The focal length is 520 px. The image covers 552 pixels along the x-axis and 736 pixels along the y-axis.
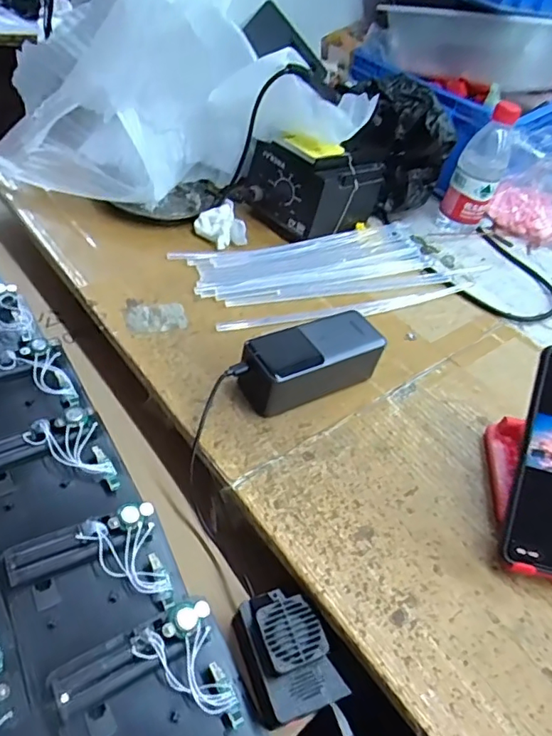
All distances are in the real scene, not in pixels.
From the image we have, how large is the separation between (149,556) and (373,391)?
251mm

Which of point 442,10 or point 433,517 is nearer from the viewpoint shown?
point 433,517

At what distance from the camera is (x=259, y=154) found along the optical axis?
0.643 m

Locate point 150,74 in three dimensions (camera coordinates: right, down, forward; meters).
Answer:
(-0.139, -0.326, 0.576)

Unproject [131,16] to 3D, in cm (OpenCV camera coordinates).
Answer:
(-14.3, -34.9, 51.5)

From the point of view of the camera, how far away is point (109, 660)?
0.327 metres

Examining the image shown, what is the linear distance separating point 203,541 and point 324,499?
0.340 ft

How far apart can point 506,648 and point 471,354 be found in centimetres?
30.2

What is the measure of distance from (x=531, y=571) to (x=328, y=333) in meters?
0.245

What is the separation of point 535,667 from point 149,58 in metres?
0.652

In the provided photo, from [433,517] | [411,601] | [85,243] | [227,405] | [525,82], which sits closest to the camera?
[411,601]

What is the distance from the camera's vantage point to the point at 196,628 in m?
0.348

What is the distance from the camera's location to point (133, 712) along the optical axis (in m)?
0.323

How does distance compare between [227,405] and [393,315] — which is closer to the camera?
[227,405]

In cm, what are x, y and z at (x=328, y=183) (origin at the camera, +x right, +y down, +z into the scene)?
(6.1, -21.3, 59.8)

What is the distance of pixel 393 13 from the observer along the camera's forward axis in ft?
2.798

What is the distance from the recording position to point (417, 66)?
87.0cm

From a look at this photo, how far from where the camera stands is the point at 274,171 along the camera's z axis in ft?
2.088

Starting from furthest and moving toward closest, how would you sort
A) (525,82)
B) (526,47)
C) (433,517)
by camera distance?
1. (525,82)
2. (526,47)
3. (433,517)

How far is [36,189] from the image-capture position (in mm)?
633

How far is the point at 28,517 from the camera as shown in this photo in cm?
39.1

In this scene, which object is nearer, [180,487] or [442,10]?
[180,487]

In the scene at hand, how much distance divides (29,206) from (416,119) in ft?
1.691
